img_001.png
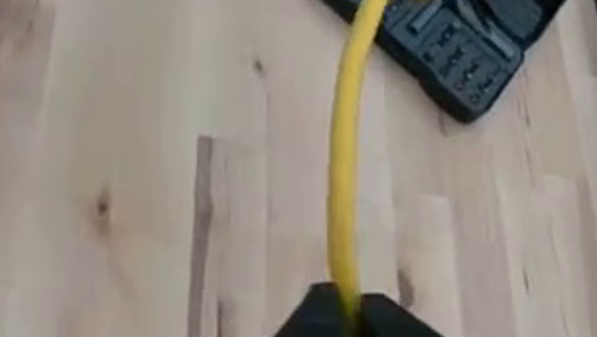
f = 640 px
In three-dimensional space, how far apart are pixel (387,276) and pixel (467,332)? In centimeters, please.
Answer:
6.4 cm
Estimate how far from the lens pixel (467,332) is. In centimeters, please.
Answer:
40.1 cm
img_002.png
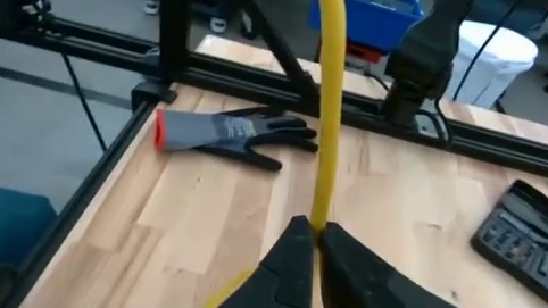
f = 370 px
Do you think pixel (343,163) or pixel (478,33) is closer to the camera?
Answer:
Pixel (343,163)
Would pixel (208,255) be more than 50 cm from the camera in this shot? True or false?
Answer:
False
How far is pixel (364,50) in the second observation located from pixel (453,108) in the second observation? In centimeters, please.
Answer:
138.7 cm
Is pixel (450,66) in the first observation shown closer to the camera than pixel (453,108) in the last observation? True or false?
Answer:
True
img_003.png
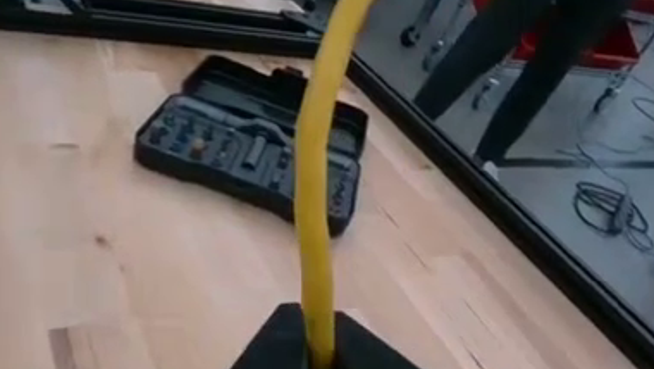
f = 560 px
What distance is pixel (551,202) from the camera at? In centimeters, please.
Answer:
239.8 cm
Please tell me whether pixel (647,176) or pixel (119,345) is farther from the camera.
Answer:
Pixel (647,176)
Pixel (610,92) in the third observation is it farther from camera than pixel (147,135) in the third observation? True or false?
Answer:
True
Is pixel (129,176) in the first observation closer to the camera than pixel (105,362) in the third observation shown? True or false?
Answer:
False
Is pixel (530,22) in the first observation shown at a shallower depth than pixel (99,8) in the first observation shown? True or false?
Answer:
False
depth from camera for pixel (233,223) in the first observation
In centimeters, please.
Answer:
37.3 cm
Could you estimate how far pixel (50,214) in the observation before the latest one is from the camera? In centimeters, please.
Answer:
50.5 cm
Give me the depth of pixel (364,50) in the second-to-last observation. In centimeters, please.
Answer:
198.6 cm
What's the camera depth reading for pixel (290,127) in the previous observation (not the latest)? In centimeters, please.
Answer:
51.6 cm
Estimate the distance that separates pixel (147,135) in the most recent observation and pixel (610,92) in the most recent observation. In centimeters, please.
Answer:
385.4 cm
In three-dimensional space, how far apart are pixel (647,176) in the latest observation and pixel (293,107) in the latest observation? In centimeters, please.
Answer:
299.3 cm
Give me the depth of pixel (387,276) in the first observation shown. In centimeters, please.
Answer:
39.6 cm
